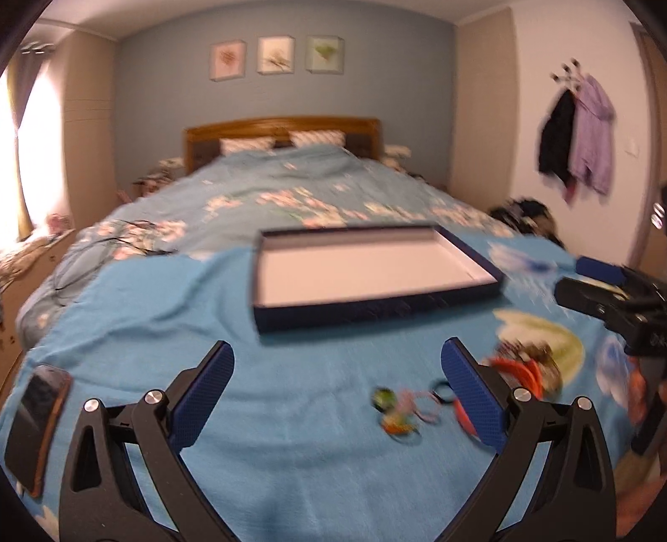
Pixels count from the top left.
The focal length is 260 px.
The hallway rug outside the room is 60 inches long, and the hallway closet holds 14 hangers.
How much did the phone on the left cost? The photo can't tell us its price.
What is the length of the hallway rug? 60 inches
Guess how far point (x=245, y=82) is from the lens. A rough figure will do. 1.8 meters.
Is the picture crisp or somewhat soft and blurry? Somewhat soft and blurry
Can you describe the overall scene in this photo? It shows a bedroom with a large bed covered in floral and blue fabric, seen from behind a pair of gripper jaws. An open, shallow box, a phone and some small colourful items lie on the bed. Three framed pictures hang on the far wall, and clothes hang from hooks on the right.
